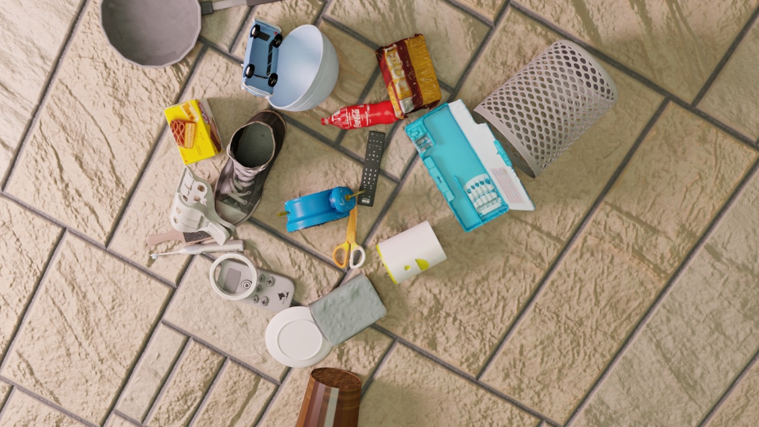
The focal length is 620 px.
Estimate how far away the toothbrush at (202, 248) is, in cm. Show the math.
Edge pixels: (150, 254), (244, 245)
Real span parallel to the image plane ~ 18.2 cm
Span in the image = sqrt((244 - 150)**2 + (254 - 245)**2) = 94 px
Depth = focal length * real span / span in the image = 620 * 18.2 / 94 = 120.0 cm
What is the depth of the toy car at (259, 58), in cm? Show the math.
Edge pixels: (266, 23), (257, 96)
Real span parallel to the image plane ~ 12.7 cm
Span in the image = sqrt((266 - 257)**2 + (96 - 23)**2) = 74 px
Depth = focal length * real span / span in the image = 620 * 12.7 / 74 = 106.4 cm
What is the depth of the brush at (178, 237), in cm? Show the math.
Edge pixels: (146, 238), (210, 235)
Real span parallel to the image plane ~ 12.4 cm
Span in the image = sqrt((210 - 146)**2 + (238 - 235)**2) = 64 px
Depth = focal length * real span / span in the image = 620 * 12.4 / 64 = 120.1 cm
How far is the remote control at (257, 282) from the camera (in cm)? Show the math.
Edge pixels: (210, 269), (294, 294)
Real span parallel to the image plane ~ 17.1 cm
Span in the image = sqrt((294 - 210)**2 + (294 - 269)**2) = 88 px
Depth = focal length * real span / span in the image = 620 * 17.1 / 88 = 120.5 cm
